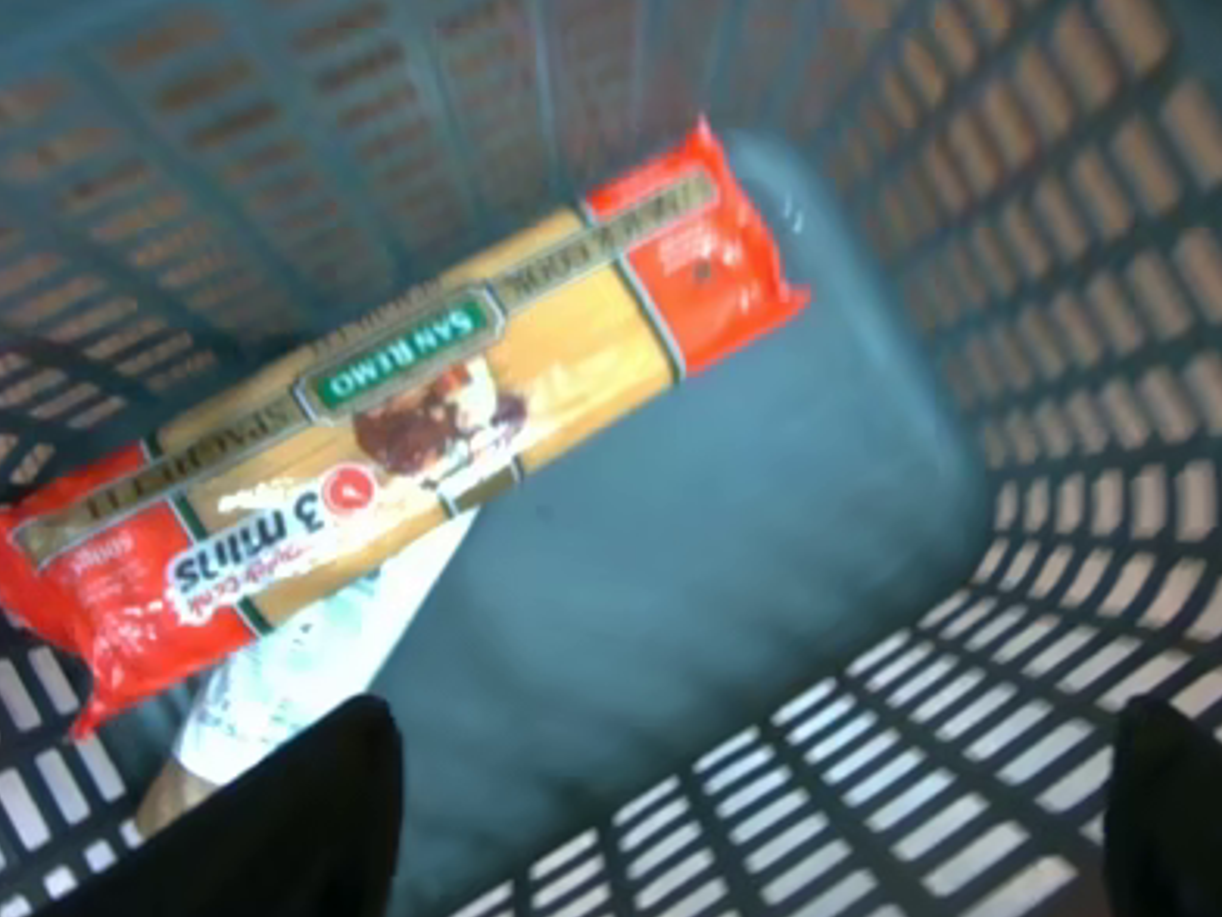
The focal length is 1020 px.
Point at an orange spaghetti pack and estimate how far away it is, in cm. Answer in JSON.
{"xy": [163, 556], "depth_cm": 33.4}
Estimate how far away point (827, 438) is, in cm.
44.3
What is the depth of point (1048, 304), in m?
0.355
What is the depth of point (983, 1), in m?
0.303
